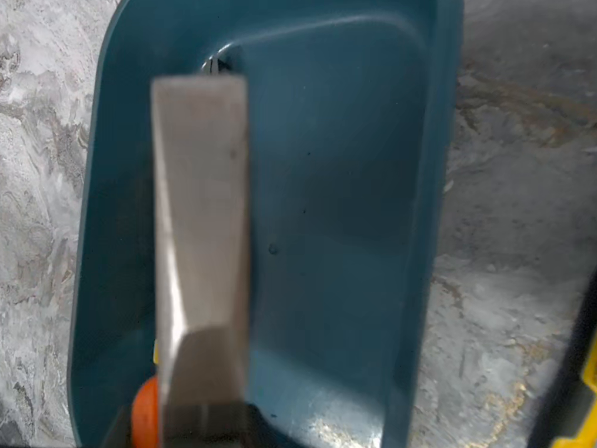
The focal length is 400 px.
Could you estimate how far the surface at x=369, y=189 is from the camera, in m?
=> Approx. 0.188 m
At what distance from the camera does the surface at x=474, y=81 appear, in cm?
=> Approx. 17.6 cm
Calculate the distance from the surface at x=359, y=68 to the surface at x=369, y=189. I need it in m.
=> Approx. 0.052 m
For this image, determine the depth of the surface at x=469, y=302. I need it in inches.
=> Approx. 6.9 in
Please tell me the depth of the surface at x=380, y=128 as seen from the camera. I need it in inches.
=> Approx. 7.3 in
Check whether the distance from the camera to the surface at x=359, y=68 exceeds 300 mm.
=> No
